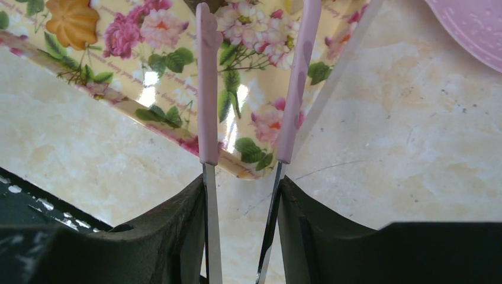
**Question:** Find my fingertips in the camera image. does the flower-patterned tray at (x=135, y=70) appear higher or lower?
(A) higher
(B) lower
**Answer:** A

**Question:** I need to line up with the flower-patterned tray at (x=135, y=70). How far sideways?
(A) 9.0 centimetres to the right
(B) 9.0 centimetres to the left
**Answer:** B

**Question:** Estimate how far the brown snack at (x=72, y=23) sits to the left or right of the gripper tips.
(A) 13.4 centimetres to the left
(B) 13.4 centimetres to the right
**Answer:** A

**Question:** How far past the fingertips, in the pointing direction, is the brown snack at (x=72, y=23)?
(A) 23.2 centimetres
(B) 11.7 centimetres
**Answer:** B

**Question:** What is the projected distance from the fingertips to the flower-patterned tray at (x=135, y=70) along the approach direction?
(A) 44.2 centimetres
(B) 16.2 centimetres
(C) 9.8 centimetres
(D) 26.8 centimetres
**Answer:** C

